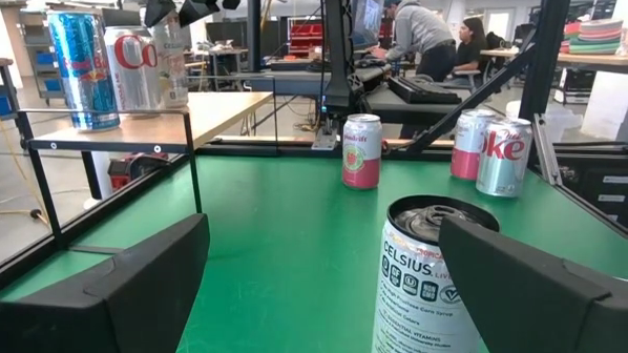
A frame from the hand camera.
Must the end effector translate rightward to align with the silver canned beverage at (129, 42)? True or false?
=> false
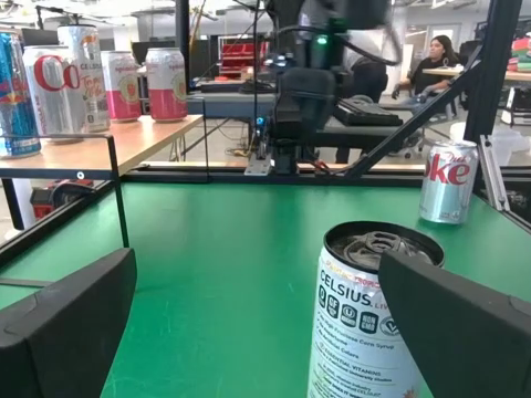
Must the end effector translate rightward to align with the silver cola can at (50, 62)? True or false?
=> false
